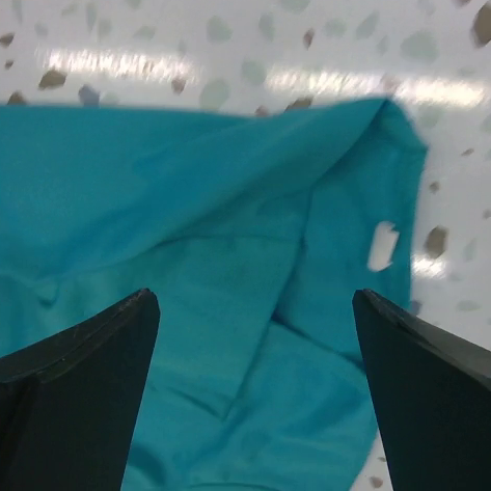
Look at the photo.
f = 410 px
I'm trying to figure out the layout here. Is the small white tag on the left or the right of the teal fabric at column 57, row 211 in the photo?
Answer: right
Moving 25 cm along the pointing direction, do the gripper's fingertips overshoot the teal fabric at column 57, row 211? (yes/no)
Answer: yes
